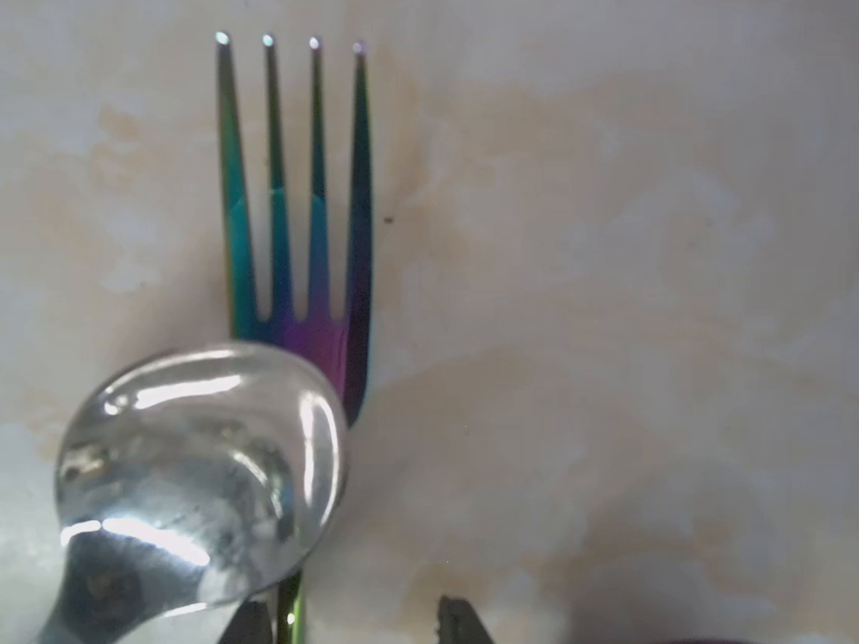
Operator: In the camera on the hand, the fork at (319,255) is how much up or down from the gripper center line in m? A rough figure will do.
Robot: 0.05 m up
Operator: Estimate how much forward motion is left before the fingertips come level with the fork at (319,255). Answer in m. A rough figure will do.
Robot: 0.02 m
